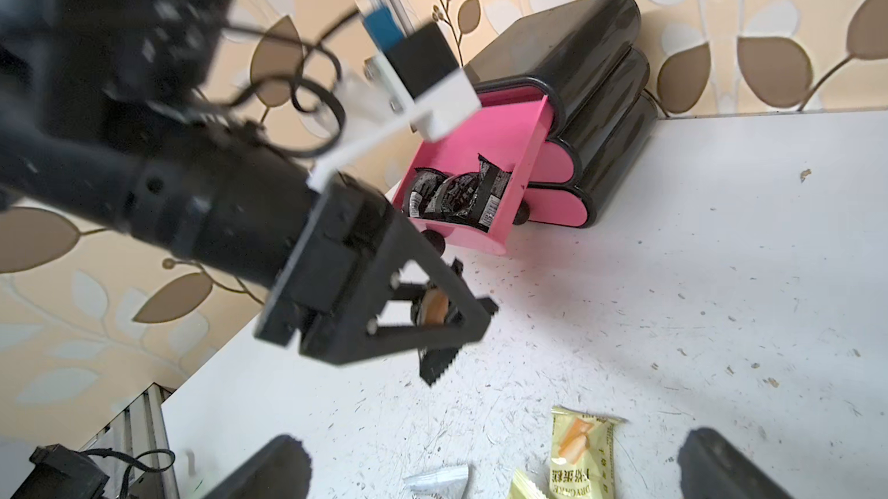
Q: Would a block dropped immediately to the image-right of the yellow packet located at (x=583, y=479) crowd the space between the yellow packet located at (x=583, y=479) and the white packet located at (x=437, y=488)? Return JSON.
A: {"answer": "no"}
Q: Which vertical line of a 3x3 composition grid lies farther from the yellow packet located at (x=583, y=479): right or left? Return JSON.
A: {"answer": "left"}
